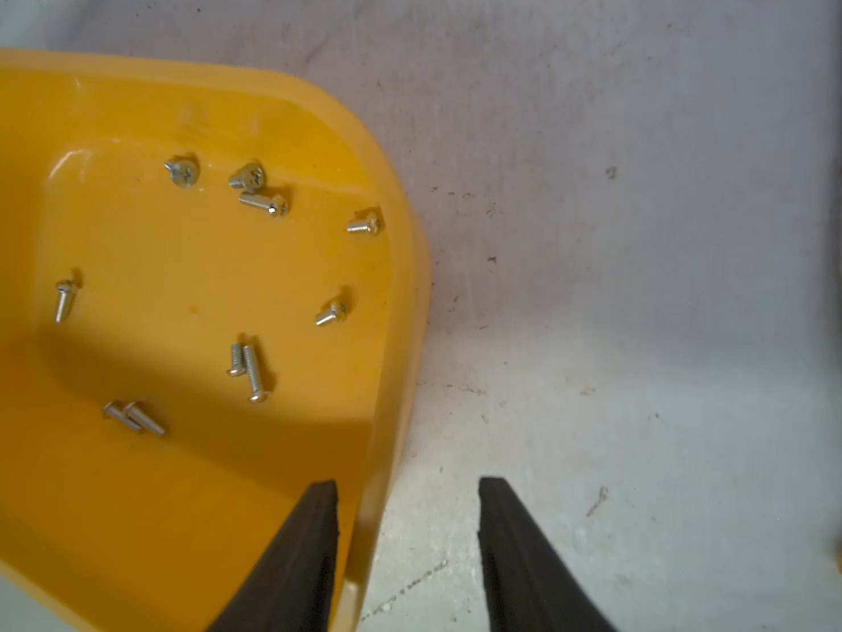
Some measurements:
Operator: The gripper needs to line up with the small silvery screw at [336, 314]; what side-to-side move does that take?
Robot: 1.1 in to the left.
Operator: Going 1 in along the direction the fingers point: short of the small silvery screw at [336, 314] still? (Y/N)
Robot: Y.
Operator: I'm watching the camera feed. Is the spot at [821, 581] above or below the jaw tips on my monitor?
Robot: Below.
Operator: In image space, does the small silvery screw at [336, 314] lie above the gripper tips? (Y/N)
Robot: Y.
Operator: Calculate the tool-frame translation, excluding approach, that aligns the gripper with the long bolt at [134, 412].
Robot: 5.4 in to the left, 2.0 in down.
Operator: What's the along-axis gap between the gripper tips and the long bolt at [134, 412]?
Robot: 3.2 in.
